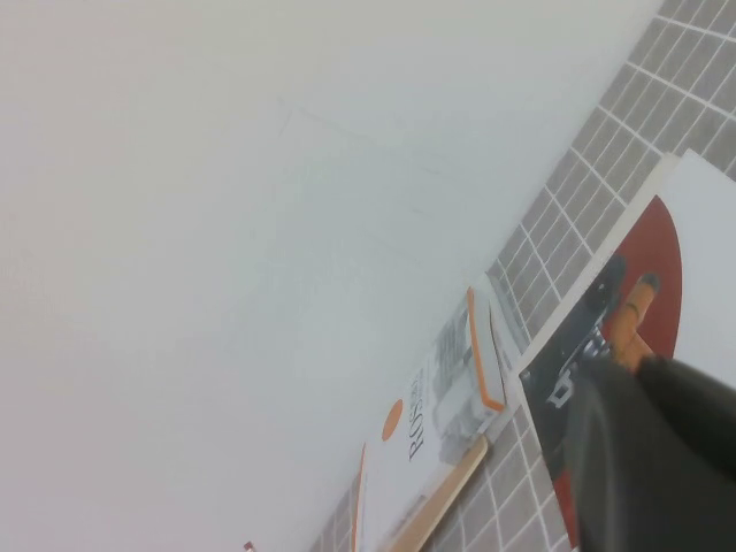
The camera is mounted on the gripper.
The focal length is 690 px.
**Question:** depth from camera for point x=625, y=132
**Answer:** 62.1 cm, roughly.

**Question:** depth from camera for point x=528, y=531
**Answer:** 49.2 cm, roughly.

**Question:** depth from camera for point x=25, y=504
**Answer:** 96.6 cm, roughly.

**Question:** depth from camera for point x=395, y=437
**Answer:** 73.8 cm, roughly.

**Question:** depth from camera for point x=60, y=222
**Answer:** 76.9 cm, roughly.

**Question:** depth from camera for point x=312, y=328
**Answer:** 83.1 cm, roughly.

